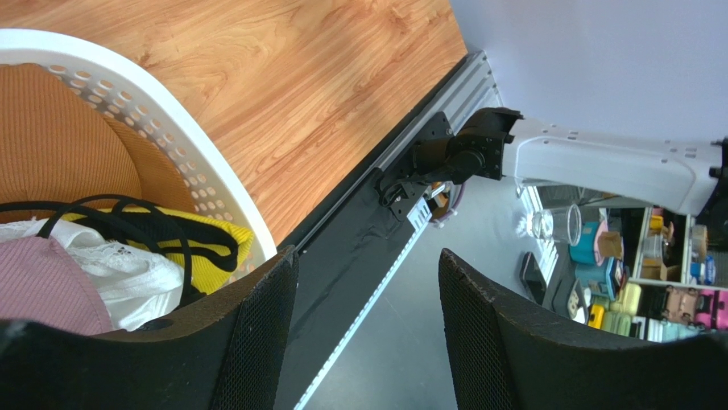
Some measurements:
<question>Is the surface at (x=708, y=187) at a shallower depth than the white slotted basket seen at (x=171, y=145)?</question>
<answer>No</answer>
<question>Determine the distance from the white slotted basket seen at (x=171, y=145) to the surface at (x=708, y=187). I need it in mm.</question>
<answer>449 millimeters</answer>
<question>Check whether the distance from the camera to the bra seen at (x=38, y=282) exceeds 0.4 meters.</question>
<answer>No</answer>
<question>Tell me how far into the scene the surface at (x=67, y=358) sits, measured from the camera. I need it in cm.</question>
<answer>4.0 centimeters</answer>
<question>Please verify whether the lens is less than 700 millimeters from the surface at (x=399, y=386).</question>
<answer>Yes</answer>
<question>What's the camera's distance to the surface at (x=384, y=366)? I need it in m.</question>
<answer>0.501 meters</answer>
